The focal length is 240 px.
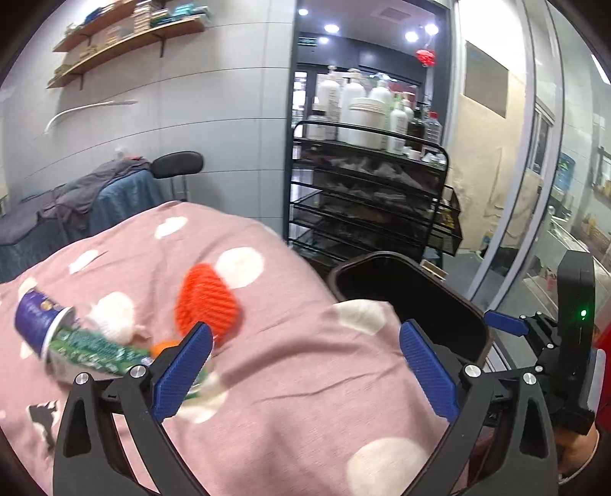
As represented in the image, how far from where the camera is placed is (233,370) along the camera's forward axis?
17.7cm

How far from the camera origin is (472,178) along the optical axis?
4.458 feet

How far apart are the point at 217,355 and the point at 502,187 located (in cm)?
222.0

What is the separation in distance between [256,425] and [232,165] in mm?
1294

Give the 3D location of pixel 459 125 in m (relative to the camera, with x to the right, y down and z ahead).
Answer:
(1.010, -0.870, 1.131)

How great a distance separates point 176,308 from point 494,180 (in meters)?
2.121

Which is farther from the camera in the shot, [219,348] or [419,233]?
[419,233]

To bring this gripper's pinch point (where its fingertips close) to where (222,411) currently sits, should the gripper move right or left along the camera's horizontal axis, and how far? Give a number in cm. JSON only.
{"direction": "left", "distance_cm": 6.8}

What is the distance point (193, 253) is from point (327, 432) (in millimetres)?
278

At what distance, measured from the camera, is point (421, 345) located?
0.284 ft

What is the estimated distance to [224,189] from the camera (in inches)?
49.90

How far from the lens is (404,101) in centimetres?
62.5

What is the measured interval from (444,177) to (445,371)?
1.928ft

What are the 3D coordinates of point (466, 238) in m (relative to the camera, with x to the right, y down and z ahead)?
(1.372, -0.157, 1.673)

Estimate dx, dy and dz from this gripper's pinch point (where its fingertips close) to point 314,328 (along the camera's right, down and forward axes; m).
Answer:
(0.007, 0.029, 0.071)

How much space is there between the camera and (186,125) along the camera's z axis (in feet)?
3.353

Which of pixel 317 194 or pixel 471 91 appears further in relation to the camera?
pixel 471 91

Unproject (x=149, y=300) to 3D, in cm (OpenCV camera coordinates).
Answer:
(-20.6, 5.8, 25.4)

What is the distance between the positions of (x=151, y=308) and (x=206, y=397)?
154 mm

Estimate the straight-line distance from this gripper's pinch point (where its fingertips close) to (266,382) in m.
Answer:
0.087

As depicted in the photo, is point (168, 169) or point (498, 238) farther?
point (168, 169)

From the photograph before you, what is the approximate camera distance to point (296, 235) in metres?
0.930

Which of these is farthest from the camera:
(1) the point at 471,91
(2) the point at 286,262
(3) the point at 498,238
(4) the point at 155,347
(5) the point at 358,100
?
(1) the point at 471,91

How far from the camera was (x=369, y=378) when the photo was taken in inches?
6.80

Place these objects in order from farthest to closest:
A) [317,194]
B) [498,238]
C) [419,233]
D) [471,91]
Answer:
[471,91] > [498,238] > [317,194] > [419,233]

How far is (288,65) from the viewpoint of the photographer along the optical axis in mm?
918

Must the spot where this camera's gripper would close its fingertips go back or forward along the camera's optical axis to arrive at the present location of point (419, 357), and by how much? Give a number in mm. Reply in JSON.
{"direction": "back", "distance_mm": 44}
